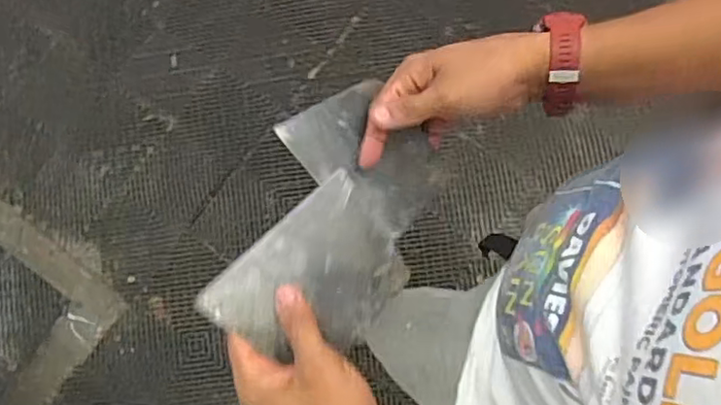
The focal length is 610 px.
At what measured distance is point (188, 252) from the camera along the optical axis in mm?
1513

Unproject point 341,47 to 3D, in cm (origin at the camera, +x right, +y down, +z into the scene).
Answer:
(-4.9, -40.2, 158.9)

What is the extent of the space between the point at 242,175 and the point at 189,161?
0.153m

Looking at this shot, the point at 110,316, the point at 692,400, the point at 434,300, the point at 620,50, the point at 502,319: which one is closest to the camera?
the point at 692,400

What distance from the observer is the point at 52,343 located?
150.0cm

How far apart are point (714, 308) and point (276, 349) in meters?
0.273

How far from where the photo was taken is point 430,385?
2.300ft

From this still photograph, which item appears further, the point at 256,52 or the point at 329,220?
the point at 256,52

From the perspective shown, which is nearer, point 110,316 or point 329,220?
point 329,220

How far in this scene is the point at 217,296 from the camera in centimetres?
41.6

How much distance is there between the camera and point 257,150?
61.72 inches

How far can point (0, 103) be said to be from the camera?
157.7cm

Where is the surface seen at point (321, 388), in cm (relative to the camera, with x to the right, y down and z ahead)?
(-2.5, 11.7, 38.6)

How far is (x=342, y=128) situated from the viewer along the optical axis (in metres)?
0.526

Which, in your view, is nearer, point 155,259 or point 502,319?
point 502,319

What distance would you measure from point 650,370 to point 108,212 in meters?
1.484

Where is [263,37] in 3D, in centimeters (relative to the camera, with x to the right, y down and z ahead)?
(-24.5, -41.9, 156.0)

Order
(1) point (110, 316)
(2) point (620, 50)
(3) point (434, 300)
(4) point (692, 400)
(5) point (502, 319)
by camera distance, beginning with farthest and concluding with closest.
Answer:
(1) point (110, 316) → (3) point (434, 300) → (5) point (502, 319) → (2) point (620, 50) → (4) point (692, 400)

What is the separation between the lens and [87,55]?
157.6 centimetres

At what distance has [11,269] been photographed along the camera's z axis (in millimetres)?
1530

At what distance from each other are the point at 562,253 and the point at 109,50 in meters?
1.474

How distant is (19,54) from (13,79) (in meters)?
0.065
